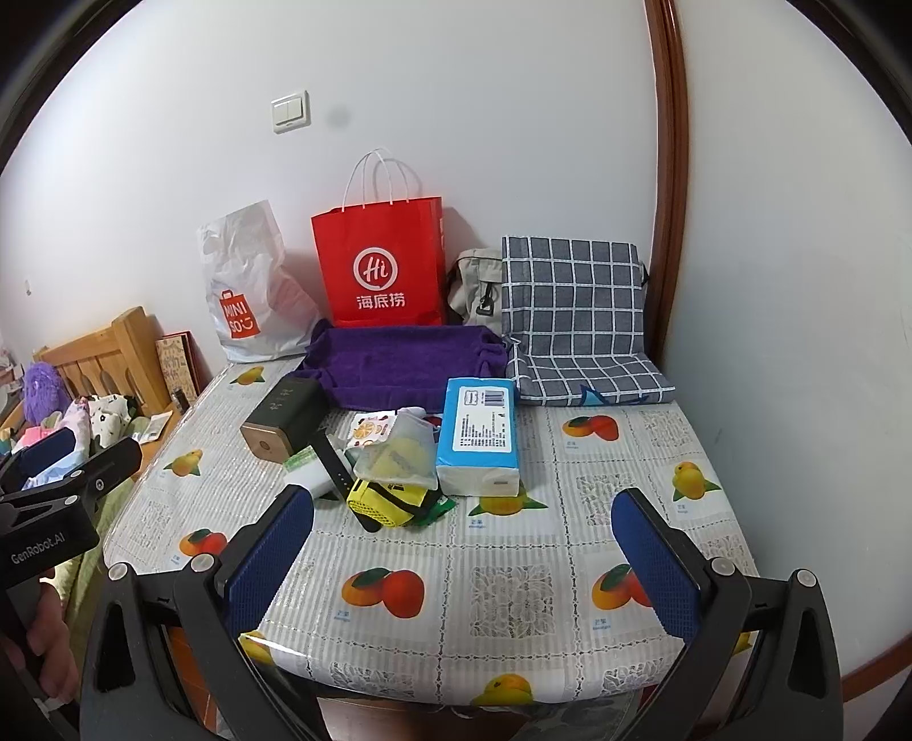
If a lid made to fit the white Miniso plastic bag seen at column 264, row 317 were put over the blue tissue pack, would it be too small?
No
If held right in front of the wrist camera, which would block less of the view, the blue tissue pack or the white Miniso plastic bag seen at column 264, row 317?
The blue tissue pack
